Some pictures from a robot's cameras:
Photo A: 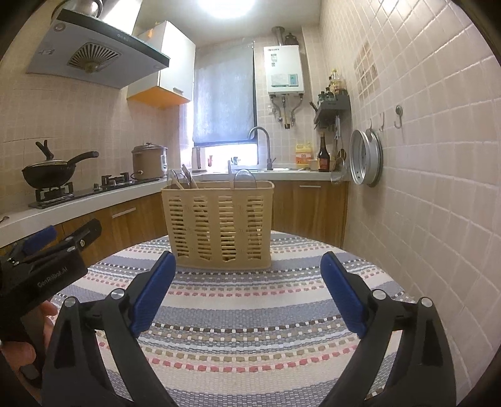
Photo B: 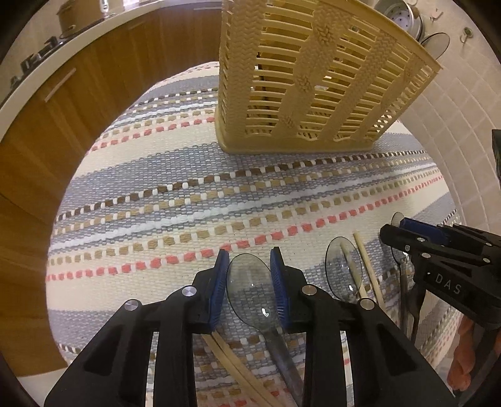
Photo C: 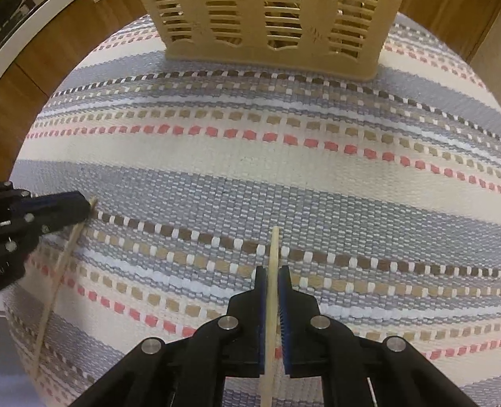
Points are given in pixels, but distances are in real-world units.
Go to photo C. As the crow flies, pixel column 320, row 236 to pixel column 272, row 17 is 14 cm.
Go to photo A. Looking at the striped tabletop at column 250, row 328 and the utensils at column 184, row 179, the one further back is the utensils.
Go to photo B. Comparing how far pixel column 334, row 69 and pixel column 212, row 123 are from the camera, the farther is pixel column 212, row 123.
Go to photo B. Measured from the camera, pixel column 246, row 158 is 17 cm away.
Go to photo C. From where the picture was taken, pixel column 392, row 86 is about 16 cm away.
